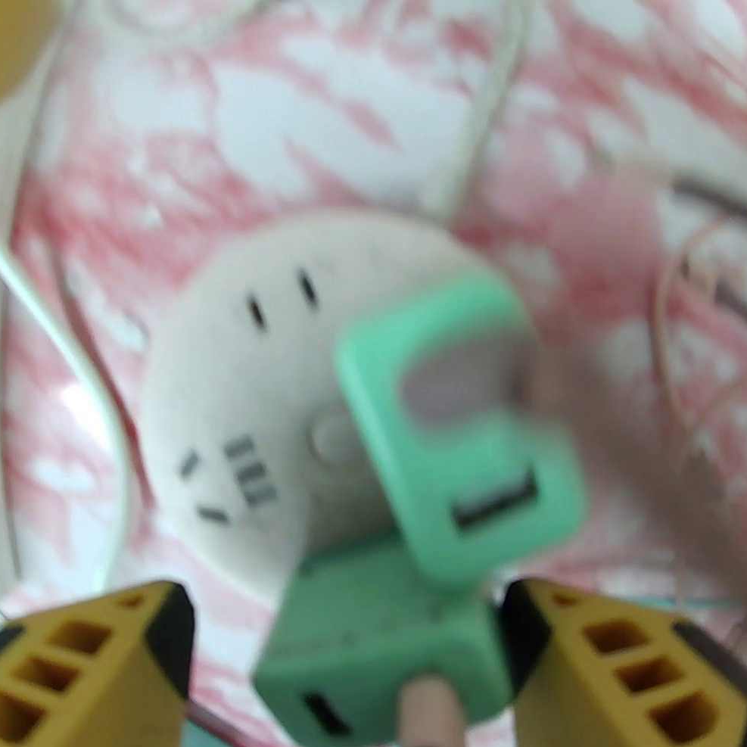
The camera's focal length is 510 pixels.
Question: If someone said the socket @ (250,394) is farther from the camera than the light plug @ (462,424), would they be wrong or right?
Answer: right

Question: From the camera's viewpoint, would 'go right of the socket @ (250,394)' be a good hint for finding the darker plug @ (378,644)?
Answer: yes

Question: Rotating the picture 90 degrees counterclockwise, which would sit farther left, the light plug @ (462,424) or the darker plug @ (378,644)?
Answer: the light plug

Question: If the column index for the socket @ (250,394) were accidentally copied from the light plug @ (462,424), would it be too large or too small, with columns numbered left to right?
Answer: too large

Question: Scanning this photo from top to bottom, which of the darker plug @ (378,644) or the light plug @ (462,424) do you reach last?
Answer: the darker plug

